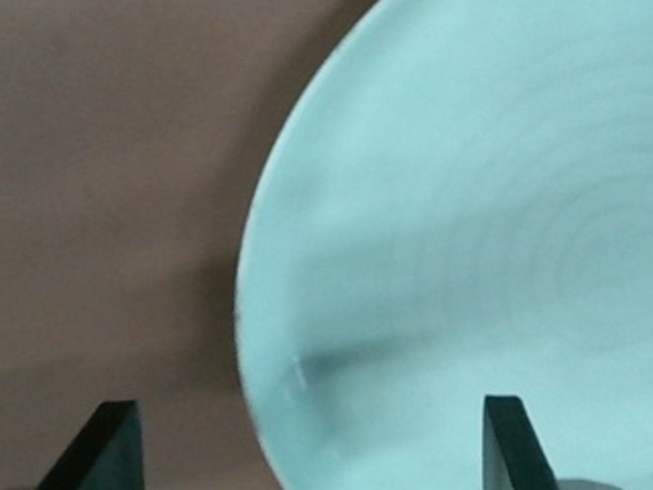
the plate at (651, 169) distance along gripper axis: 0.02 m
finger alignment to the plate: Right by 0.08 m, up by 0.05 m
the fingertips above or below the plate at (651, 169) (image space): Below
